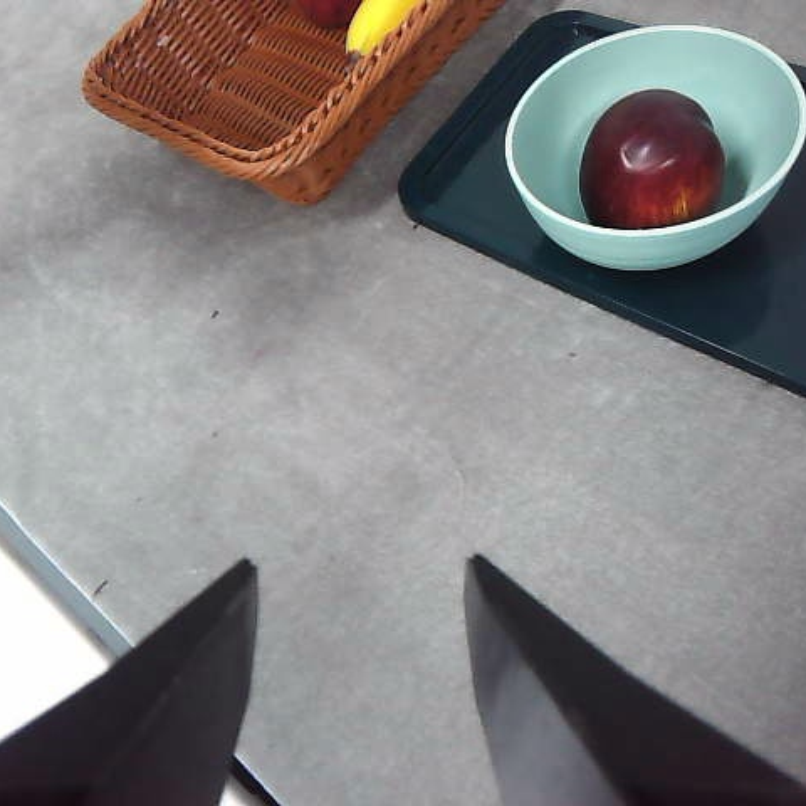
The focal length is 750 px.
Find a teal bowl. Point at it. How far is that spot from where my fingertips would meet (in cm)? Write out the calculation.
Where the fingertips would meet: at (363, 582), depth ≈ 12.3 cm
Teal bowl: at (753, 99), depth ≈ 33.2 cm
Ahead = object depth − fingertip depth = 33.2 − 12.3 = 20.9 cm
Right of the fingertips ≈ 17.1 cm
Down from the fingertips ≈ -16.1 cm
Total distance = √(ahead² + right² + down²) = √(20.9² + 17.1² + (-16.1)²) = 31.4 cm
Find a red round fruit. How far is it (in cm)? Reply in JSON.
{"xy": [652, 172], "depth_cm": 31.5}
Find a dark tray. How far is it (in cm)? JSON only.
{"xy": [783, 303], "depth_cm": 32.6}
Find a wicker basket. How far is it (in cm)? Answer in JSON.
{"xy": [256, 91], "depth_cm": 49.5}
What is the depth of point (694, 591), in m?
0.287
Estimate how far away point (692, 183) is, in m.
0.315
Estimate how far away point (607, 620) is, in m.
0.292
